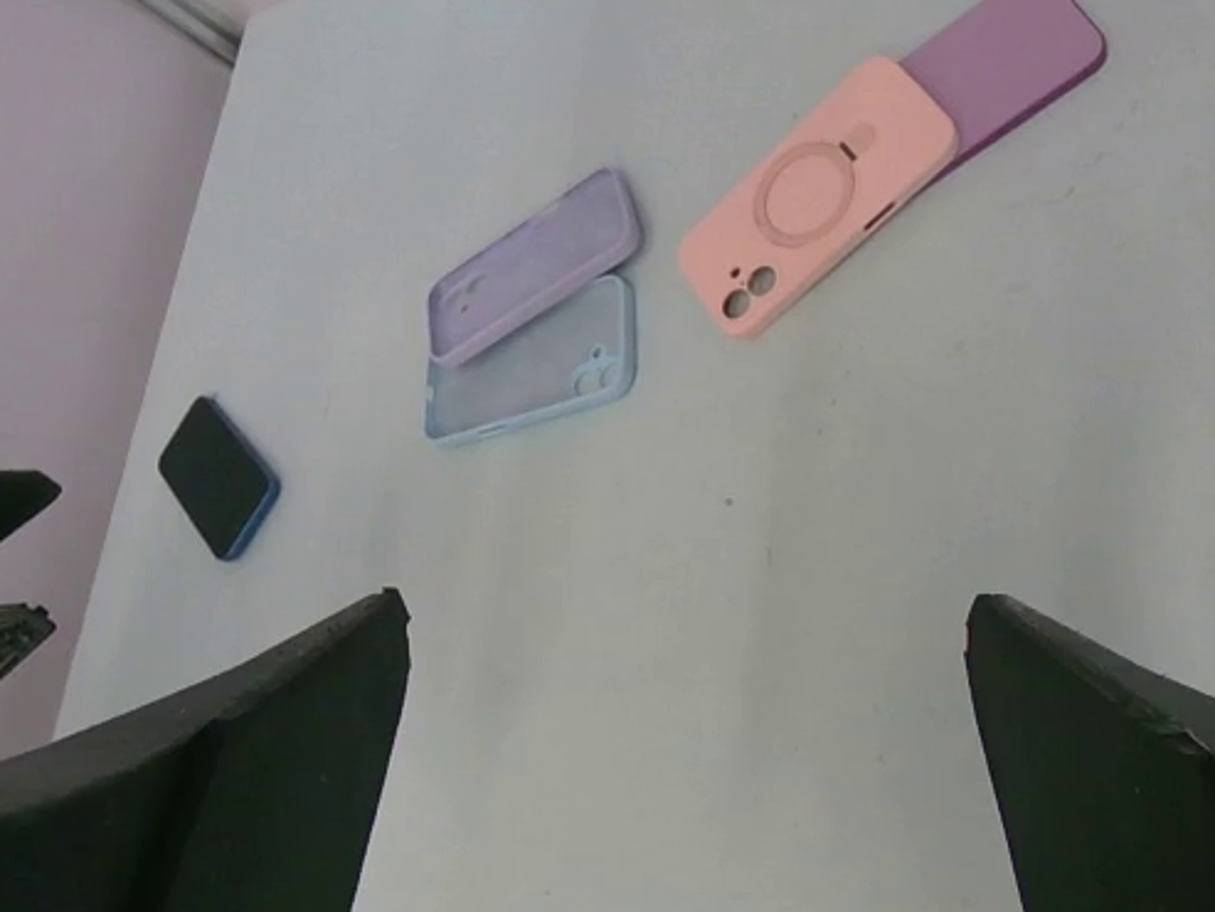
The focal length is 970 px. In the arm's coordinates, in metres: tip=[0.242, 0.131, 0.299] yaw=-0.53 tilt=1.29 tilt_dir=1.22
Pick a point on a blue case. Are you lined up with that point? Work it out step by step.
Blue case: pixel (565, 363)
Spot straight below the gripper: (1068, 755)
Error right in the image ≈ -0.248 m
Error up in the image ≈ 0.233 m
Image right, in the arm's axes = (cos(yaw), sin(yaw)) = (cos(-0.53), sin(-0.53)) = (0.863, -0.506)
Image up, in the arm's axes = (-sin(yaw), cos(yaw)) = (0.506, 0.863)
Move = error right * image right + error up * image up = -0.248 * (0.863, -0.506) + 0.233 * (0.506, 0.863) = (-0.096, 0.327) m
New position = tip + move = (0.242, 0.131) + (-0.096, 0.327) = (0.146, 0.458) m
Length of the move = sqrt((-0.096)^2 + 0.327^2) = 0.341 m
Lined up (within 0.02 m)? 0.341 >= 0.02, so no
